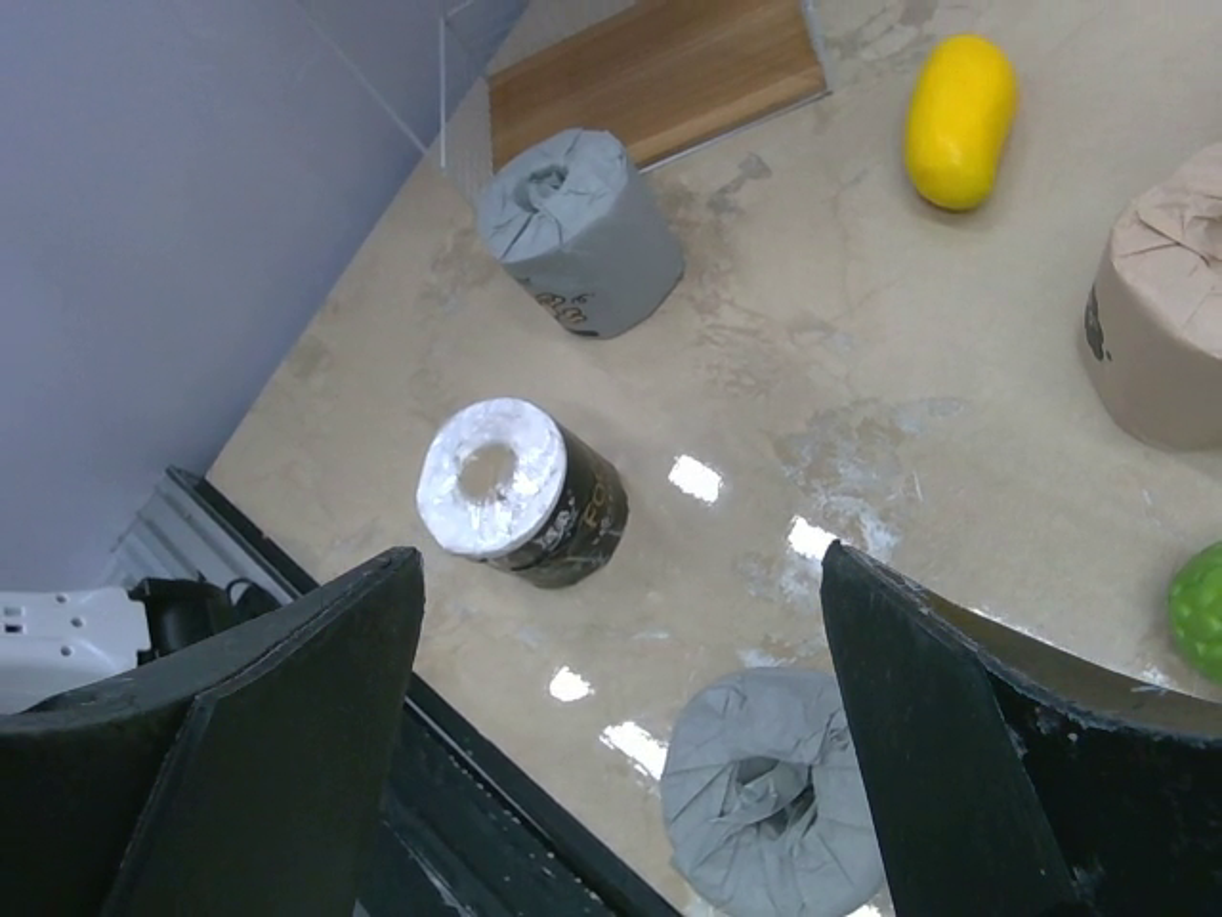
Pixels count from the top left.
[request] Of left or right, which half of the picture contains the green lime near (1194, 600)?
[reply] right
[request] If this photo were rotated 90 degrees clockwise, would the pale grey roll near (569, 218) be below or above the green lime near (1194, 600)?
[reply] above
